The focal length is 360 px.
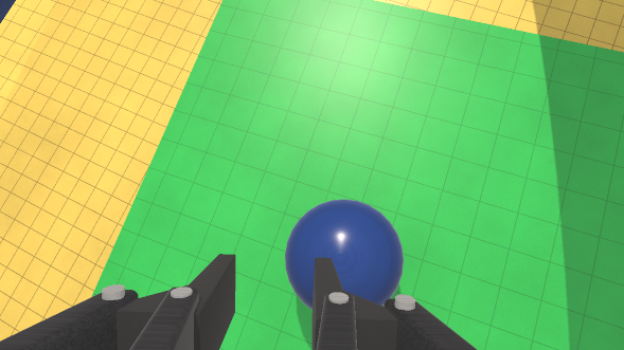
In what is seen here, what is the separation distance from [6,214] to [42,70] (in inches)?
4.12

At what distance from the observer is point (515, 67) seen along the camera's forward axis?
0.212 meters

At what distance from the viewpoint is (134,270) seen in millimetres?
215

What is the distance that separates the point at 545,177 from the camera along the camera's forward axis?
19.5cm

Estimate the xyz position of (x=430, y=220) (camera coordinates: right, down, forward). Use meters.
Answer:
(0.067, 0.026, 0.198)

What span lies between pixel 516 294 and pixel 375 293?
8.9cm

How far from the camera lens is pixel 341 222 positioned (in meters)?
0.152

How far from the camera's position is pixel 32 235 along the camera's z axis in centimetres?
23.1

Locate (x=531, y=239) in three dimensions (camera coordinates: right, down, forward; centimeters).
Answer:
(11.8, 3.5, 18.9)

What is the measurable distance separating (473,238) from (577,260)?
53 millimetres

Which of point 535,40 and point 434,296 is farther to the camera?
point 535,40

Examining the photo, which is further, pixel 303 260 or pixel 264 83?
pixel 264 83

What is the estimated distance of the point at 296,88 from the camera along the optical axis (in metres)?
0.228

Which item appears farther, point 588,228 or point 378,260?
point 588,228

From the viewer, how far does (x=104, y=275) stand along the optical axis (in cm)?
21.7

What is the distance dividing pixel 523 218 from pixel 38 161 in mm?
307

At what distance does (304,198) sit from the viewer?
211 millimetres
